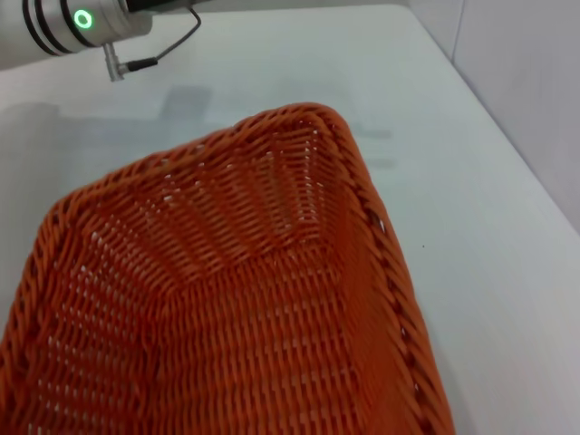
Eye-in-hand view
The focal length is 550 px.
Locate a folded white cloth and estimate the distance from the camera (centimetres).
I don't see a folded white cloth.
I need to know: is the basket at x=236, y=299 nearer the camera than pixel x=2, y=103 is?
Yep
